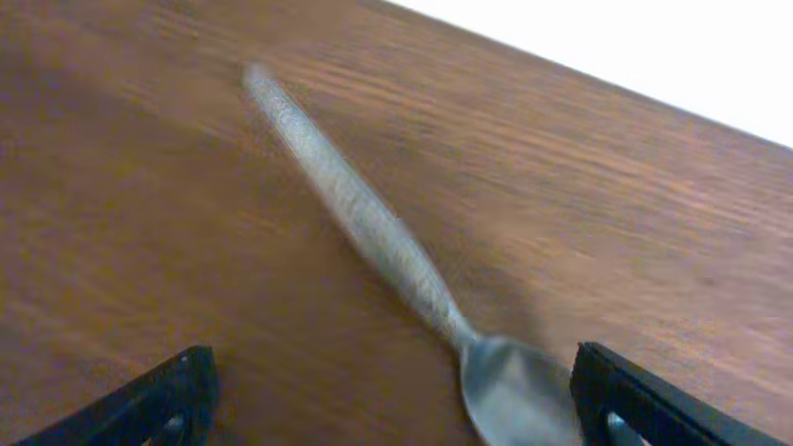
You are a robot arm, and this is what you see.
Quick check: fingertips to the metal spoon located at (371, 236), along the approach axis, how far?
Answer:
About 3.3 cm, forward only.
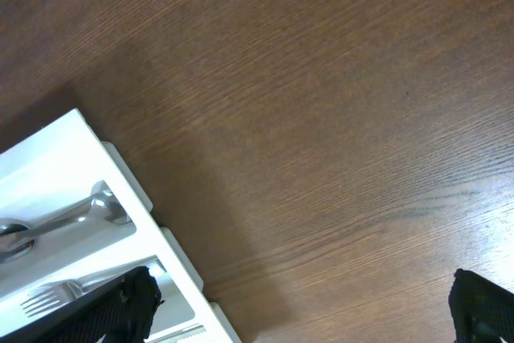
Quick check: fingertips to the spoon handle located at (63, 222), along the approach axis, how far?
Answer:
About 22.6 cm, forward only.
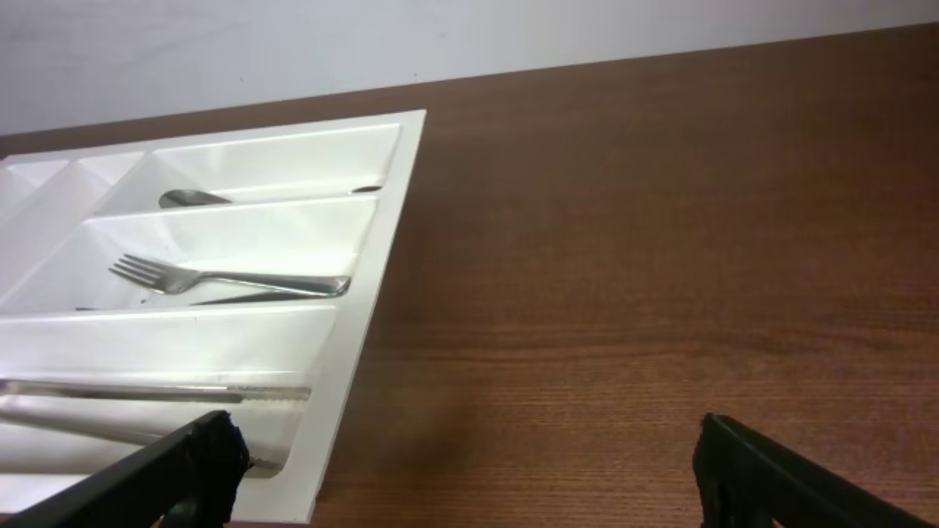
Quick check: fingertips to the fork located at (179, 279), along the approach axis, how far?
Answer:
About 27.6 cm, forward only.
